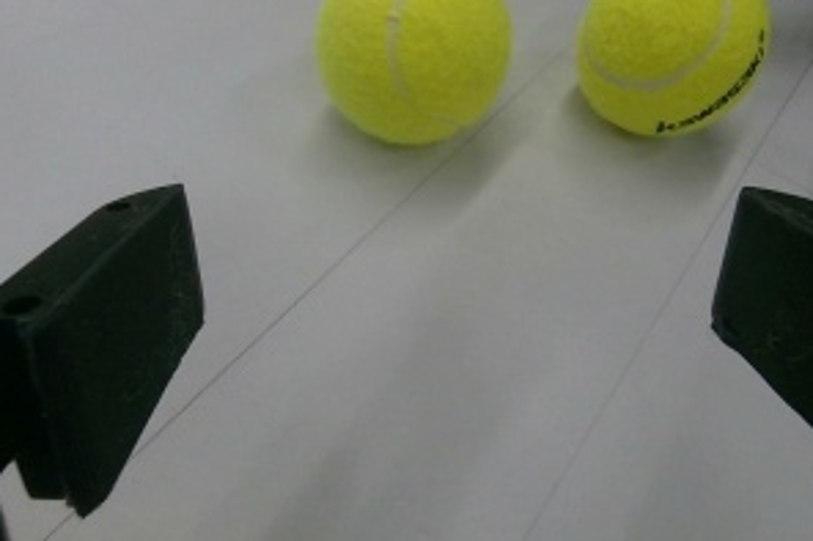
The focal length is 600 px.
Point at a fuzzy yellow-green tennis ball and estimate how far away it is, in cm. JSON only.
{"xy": [413, 15], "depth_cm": 17.4}
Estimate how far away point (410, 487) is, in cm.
15.4
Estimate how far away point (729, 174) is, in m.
0.234
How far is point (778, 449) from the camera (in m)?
0.172
